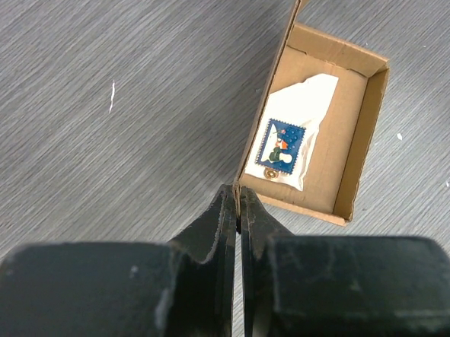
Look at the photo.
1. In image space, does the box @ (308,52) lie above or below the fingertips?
Above
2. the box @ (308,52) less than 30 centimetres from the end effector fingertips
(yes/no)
Yes
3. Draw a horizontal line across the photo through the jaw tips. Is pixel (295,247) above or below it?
Below
